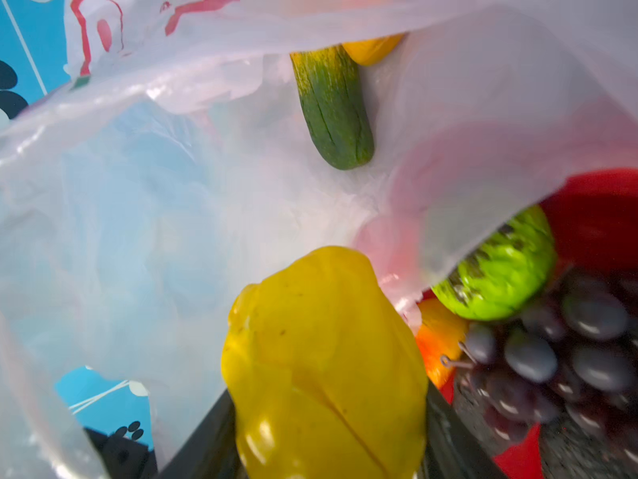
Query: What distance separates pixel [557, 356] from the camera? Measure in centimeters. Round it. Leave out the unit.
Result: 11
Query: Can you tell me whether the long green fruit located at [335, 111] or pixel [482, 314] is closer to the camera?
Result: pixel [482, 314]
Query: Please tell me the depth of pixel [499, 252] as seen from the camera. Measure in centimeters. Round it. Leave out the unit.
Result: 12
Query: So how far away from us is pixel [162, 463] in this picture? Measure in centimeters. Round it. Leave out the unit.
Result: 19
